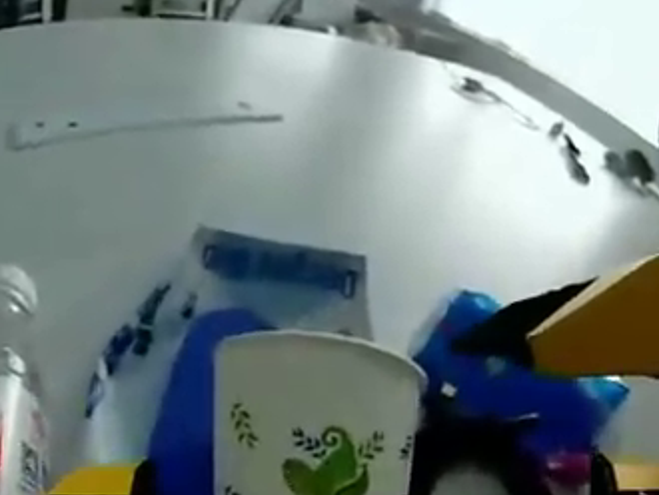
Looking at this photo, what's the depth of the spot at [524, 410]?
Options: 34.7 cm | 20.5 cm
20.5 cm

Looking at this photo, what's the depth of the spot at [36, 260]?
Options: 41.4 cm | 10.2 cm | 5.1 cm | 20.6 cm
20.6 cm

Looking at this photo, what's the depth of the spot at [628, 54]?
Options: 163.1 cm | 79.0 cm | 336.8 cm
163.1 cm

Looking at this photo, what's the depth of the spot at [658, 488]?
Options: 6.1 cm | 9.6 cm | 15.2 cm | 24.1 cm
6.1 cm

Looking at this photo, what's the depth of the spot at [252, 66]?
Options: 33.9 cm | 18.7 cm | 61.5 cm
61.5 cm

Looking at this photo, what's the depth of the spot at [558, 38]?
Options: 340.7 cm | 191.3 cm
191.3 cm

